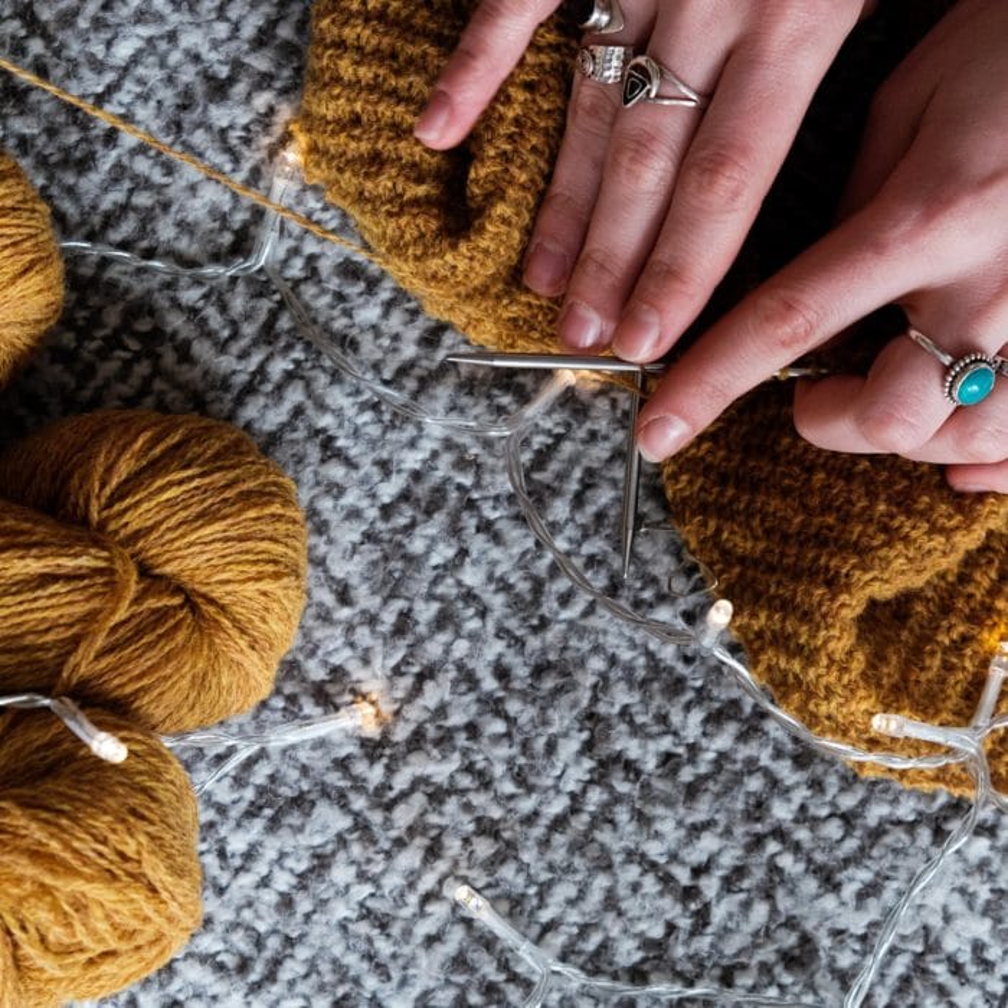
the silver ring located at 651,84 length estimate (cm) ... 2
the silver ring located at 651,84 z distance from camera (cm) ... 44
